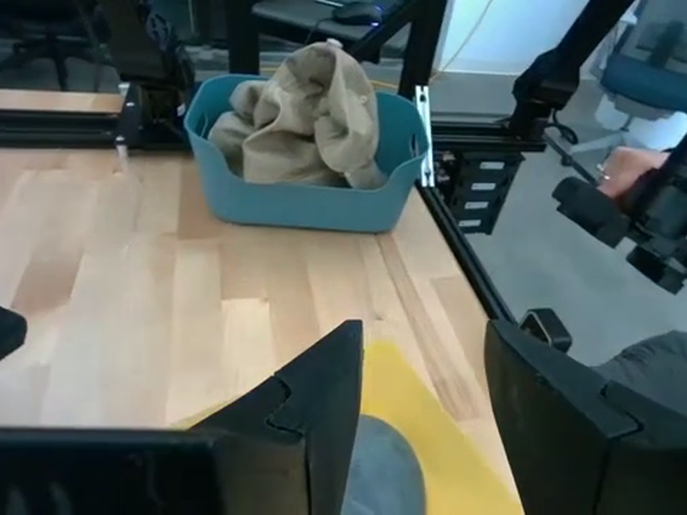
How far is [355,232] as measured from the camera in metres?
0.60

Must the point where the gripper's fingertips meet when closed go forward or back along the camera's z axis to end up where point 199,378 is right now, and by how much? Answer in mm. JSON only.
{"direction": "forward", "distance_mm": 308}

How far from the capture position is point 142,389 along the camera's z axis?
0.40 m

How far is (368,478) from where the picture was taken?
329 mm

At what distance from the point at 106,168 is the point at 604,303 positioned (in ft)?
5.95

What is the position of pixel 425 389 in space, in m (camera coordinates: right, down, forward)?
(0.078, 0.124, 0.428)

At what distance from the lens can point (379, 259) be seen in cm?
56.3

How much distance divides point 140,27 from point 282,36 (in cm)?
59.3

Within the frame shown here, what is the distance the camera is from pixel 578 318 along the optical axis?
1.72 metres

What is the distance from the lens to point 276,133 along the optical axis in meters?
0.50

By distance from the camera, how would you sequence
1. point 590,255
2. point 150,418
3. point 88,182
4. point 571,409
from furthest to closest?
point 590,255 > point 88,182 > point 150,418 > point 571,409

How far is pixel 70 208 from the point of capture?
57.2 cm

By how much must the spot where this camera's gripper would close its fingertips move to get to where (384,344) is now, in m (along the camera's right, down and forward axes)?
(0.024, 0.067, 0.357)

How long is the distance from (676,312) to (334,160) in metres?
1.90

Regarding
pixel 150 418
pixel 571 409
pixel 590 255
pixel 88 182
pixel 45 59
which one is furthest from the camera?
pixel 45 59

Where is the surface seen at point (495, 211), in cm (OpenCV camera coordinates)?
(30.4, -9.3, 90.1)

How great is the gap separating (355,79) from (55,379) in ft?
1.45

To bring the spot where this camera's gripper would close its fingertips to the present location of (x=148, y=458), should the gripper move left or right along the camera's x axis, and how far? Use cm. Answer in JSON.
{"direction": "left", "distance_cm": 3.3}

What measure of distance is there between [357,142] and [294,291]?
18.4 cm

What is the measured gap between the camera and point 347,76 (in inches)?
22.03

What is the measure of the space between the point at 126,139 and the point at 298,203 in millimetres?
292

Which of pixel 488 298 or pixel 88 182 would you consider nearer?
pixel 488 298

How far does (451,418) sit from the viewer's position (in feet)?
1.34

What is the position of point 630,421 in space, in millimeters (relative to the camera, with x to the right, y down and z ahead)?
(37, 21, 57)

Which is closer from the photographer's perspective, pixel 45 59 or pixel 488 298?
pixel 488 298

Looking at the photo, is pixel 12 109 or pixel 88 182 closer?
pixel 88 182

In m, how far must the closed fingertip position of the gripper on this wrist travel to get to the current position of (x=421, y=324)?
0.39
